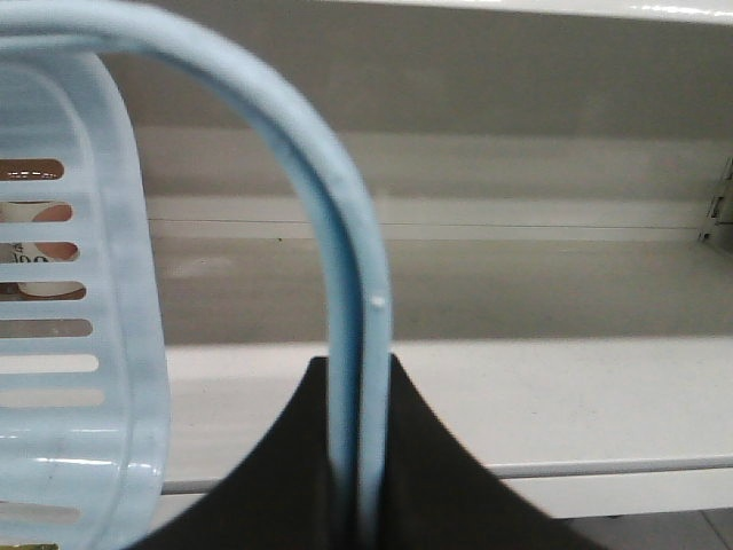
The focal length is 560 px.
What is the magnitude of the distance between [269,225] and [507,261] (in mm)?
254

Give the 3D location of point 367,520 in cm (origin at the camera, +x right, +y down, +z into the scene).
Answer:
(0.2, 4.0, 8.4)

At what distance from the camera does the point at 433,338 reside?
459 millimetres

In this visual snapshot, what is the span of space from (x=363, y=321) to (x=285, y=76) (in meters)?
0.503

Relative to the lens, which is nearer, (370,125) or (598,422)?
(598,422)

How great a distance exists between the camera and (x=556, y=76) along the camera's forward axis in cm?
58.8

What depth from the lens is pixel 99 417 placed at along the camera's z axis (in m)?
0.262

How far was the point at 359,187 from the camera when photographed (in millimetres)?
84

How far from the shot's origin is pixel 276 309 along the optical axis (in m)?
0.477

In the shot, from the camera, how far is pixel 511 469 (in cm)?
35.4

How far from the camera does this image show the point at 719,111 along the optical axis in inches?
24.89

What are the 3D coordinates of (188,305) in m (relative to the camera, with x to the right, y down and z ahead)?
(-0.140, 0.048, 0.476)

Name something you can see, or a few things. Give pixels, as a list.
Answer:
- basket (69, 344)

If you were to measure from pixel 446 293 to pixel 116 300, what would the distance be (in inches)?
13.62

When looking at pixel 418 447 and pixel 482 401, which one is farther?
pixel 482 401

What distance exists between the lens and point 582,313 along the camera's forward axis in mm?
510

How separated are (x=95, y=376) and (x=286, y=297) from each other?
254 mm
